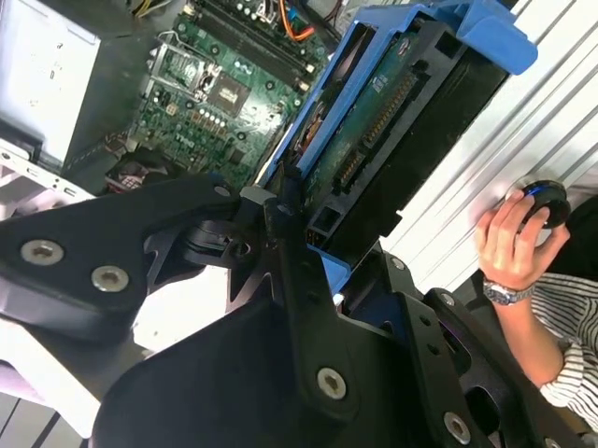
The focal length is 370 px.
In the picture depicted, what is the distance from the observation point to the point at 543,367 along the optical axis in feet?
2.150

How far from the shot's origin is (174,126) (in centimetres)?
48.3

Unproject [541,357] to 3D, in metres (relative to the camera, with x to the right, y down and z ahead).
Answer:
(0.430, 0.242, 0.646)

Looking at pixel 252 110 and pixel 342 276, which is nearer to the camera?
pixel 342 276

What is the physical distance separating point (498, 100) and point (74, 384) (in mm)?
517

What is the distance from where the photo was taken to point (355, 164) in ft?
0.385

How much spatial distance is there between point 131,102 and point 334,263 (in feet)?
1.375

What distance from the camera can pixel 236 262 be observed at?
11.3 centimetres

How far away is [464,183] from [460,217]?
56mm

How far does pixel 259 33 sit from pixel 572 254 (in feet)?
2.340

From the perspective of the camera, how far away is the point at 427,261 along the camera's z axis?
1.915ft

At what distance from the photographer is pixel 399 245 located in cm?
57.2

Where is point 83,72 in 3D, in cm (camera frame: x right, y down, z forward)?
(-18.6, -12.9, 31.8)

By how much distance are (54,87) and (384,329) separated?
359 mm

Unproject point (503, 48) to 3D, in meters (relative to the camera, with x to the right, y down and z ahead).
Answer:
(0.053, -0.045, 0.094)

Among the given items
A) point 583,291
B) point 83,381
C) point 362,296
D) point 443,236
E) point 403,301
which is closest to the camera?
point 83,381

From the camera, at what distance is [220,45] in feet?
1.412

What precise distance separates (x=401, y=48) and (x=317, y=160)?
5.0cm

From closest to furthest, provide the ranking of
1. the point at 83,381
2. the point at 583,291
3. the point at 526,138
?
1. the point at 83,381
2. the point at 526,138
3. the point at 583,291

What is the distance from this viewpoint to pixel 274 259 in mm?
95

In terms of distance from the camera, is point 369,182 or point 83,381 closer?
point 83,381

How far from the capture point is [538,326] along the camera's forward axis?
61.8cm
